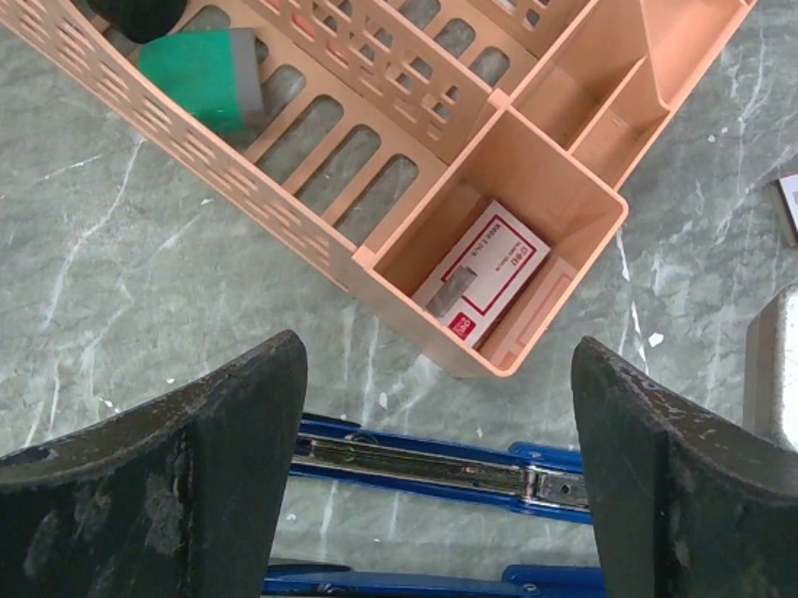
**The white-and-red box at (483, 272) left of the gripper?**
no

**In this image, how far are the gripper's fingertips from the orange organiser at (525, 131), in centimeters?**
about 11.9 centimeters

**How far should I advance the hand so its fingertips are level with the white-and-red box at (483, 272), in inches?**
about 4.3 inches

